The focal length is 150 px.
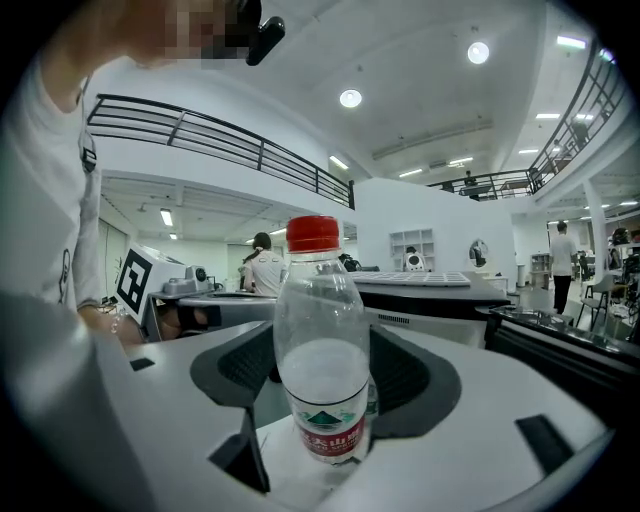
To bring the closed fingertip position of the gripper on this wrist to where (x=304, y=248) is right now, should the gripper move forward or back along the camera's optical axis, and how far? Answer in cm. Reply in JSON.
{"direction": "back", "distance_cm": 2.7}

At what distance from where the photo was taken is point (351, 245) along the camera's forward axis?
17.843ft

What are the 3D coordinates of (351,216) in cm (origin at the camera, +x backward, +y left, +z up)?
(-431.1, -89.1, 103.5)

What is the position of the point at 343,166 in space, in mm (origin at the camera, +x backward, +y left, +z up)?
(-5271, -852, 3243)

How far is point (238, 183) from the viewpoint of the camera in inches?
78.90

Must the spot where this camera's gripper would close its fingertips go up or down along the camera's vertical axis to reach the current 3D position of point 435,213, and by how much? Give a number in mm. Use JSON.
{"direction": "up", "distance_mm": 940}

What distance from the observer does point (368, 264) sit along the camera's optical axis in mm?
3938

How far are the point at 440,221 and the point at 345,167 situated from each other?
13.014 ft

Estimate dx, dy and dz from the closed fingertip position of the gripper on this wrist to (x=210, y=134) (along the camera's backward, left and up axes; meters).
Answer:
(-1.647, 1.785, 1.958)

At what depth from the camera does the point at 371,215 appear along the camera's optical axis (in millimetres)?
4019

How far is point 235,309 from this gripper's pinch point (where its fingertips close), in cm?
8.4

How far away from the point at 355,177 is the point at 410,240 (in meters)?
3.94

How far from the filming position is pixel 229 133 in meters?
1.98

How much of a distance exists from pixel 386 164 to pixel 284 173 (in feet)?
18.12

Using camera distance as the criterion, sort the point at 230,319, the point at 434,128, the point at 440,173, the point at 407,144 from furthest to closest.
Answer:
1. the point at 440,173
2. the point at 407,144
3. the point at 434,128
4. the point at 230,319

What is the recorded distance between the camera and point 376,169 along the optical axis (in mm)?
6226

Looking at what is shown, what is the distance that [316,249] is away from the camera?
7.9cm

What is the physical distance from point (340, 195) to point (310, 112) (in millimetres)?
2548

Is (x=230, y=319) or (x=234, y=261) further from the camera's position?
(x=234, y=261)

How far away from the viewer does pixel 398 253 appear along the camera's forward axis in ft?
11.31

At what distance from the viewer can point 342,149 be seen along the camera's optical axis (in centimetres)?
435.4

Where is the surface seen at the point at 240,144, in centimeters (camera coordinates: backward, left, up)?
(-216.7, 142.8, 190.6)

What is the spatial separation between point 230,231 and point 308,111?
4.49 meters

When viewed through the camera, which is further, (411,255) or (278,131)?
(278,131)

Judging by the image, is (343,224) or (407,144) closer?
(343,224)

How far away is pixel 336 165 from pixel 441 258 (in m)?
4.55

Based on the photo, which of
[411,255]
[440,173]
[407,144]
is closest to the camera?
[411,255]
